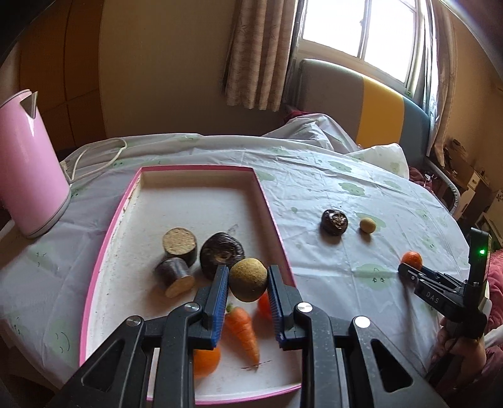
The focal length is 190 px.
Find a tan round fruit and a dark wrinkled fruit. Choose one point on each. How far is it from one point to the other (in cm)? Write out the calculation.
Tan round fruit: at (248, 274), depth ≈ 10.9 cm
Dark wrinkled fruit: at (222, 248), depth ≈ 18.5 cm
Offset across the image ≈ 2.5 cm
Depth offset = 18.5 − 10.9 = 7.6 cm
Straight-line distance = √(offset across the image² + depth offset²) = √(2.5² + 7.6²) = 8.0 cm
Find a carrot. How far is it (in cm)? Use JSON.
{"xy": [238, 320], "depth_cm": 14.3}
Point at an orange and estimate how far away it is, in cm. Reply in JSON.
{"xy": [207, 360], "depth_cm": 10.6}
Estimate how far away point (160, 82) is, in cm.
97.8
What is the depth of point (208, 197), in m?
0.281
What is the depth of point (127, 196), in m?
0.225
